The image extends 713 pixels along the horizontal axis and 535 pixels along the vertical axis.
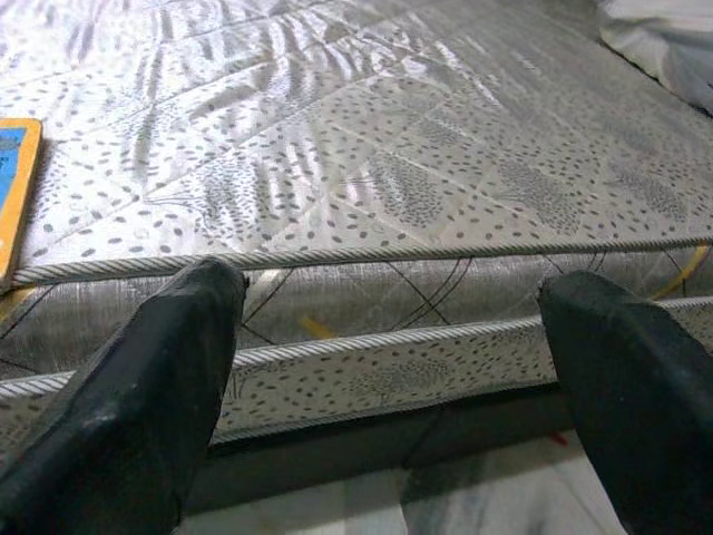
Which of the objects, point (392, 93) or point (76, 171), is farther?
point (392, 93)

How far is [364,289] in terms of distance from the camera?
0.335m

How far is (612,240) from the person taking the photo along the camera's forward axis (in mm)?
429

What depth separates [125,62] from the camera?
0.469 metres

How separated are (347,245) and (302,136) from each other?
149 mm

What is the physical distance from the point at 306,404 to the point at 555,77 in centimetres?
63.8

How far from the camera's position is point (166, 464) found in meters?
0.064

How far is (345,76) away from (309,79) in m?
0.053

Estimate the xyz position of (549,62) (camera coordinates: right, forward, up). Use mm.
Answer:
(329, 770, 338)

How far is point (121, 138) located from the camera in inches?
14.85

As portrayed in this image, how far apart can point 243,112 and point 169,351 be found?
0.422 metres

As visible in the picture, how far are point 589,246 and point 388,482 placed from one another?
439 mm

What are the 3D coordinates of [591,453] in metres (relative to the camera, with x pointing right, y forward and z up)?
(0.042, 0.082, -0.035)

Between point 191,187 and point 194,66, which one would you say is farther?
point 194,66

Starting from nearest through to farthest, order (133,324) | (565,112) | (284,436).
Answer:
1. (133,324)
2. (284,436)
3. (565,112)

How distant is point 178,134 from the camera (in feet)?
1.309

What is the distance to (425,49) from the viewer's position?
679 millimetres

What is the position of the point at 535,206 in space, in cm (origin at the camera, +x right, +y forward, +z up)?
(17.1, 43.4, 5.2)

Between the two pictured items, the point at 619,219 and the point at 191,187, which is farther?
the point at 619,219

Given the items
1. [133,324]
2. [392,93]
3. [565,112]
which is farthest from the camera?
[565,112]

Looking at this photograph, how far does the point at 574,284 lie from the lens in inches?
3.62

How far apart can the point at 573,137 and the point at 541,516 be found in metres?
0.538

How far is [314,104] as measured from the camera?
0.485 meters
